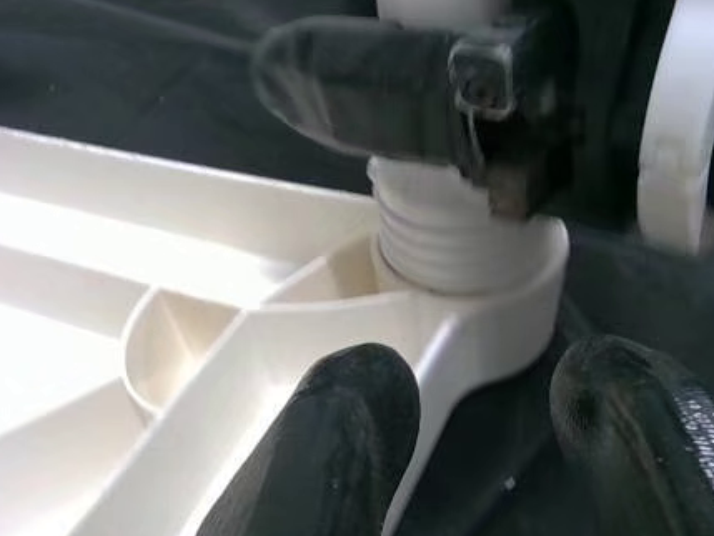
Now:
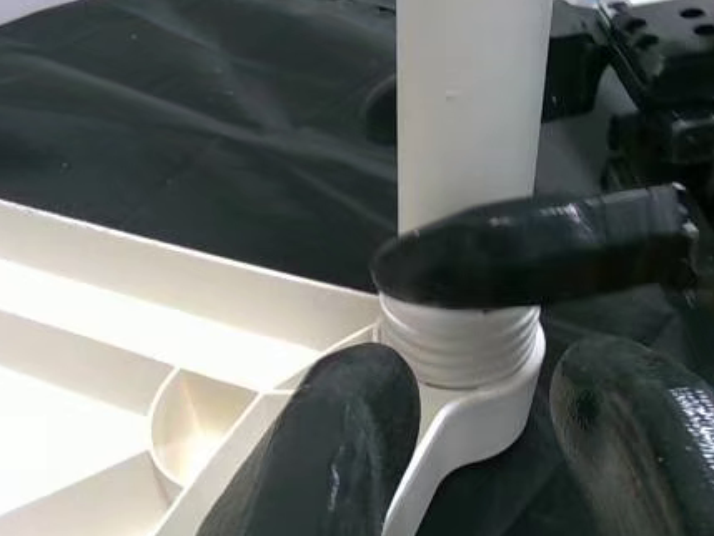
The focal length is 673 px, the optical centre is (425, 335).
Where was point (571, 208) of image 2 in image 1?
moved
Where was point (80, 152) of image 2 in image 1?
[69, 74]
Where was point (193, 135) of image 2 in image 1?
[188, 50]
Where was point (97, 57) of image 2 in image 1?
out of view
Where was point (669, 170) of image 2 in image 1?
moved
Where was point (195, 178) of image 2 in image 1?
[189, 94]
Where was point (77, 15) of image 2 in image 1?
out of view
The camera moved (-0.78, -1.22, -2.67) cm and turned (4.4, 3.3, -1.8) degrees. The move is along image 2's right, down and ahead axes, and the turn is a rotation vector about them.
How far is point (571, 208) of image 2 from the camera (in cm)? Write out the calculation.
In image 1: it moved, so can't triangulate
Depth by eye ≈ 14.4 cm
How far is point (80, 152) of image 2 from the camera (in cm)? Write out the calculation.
In image 1: (69, 74)
Lens distortion: small
Without the rotation = (69, 74) rotated by (-4.4, -3.3, 1.8) degrees = (36, 113)
Parallax in x = 36 - 80 = -44 px
Pixels from centre = 36 - 425 = -389 px
Depth = (focal length * move right - pixels from centre * move ahead) / parallax = (673 * (-0.78) - (-389) * (-2.67)) / (-44) = (-524.94 - 1038.63) / (-44) = -1563.57 / (-44) = 35.5 cm
